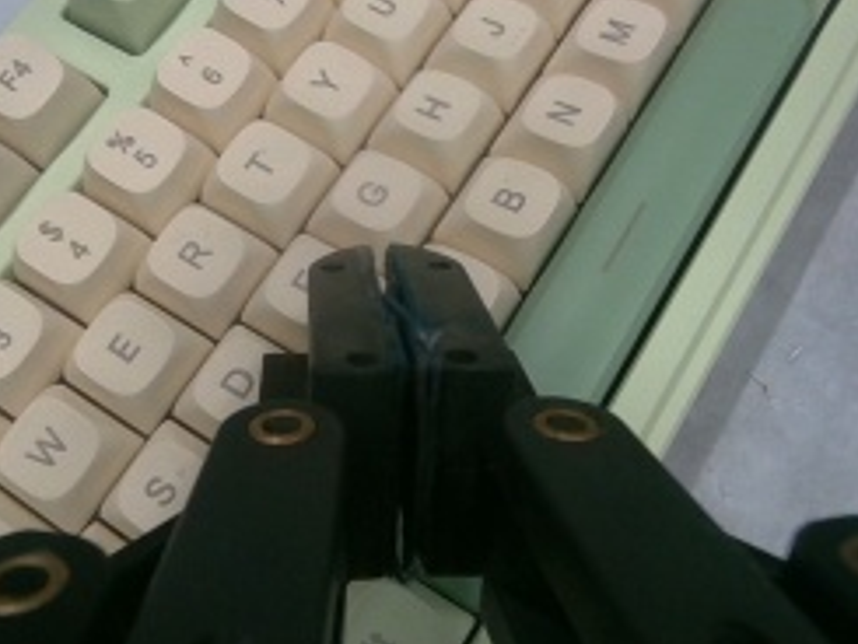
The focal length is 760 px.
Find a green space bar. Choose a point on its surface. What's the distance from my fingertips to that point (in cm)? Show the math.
Where the fingertips would meet: at (374, 328), depth ~ 10.8 cm
Green space bar: at (583, 316), depth ~ 11.3 cm
Ahead = object depth - fingertip depth = 11.3 - 10.8 = 0.5 cm
Right of the fingertips ~ 3.1 cm
Down from the fingertips ~ -0.2 cm
Distance = sqrt(ahead**2 + right**2 + down**2) = sqrt(0.5**2 + 3.1**2 + (-0.2)**2) = 3.1 cm
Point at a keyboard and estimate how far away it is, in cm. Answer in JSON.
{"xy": [555, 106], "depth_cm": 12.5}
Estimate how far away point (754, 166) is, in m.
0.125
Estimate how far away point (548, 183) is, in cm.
12.0
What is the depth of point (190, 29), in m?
0.140
